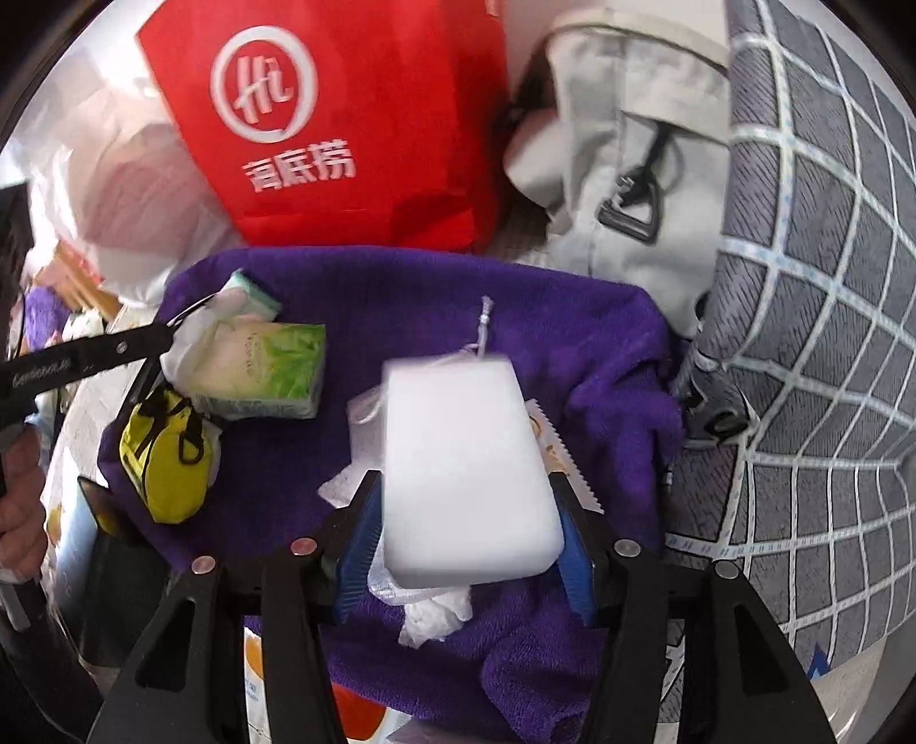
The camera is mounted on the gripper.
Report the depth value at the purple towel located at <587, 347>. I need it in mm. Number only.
160
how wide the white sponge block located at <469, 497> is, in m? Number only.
0.05
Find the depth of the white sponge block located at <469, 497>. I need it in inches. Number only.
4
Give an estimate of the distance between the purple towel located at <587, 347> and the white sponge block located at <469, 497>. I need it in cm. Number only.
10
